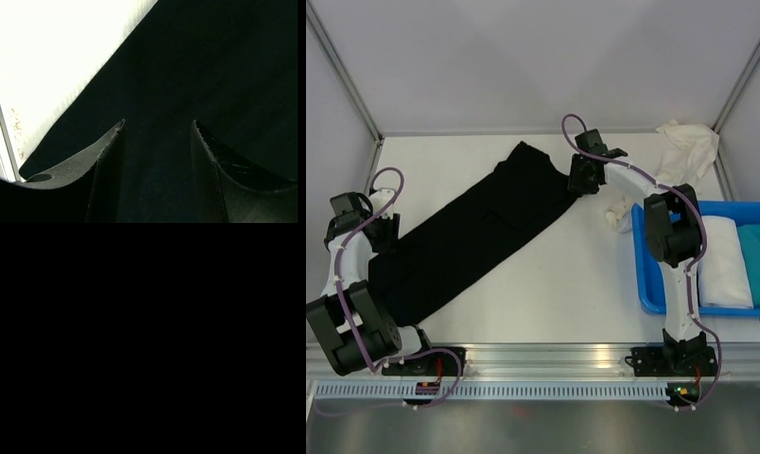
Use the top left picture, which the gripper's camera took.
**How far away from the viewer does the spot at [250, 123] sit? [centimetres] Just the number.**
21.0

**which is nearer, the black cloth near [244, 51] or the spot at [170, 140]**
black cloth near [244, 51]

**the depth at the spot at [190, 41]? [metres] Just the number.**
0.197

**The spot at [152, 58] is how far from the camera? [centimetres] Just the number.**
20.4

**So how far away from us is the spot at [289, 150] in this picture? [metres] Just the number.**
0.215

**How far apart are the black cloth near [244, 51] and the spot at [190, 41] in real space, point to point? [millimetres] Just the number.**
41

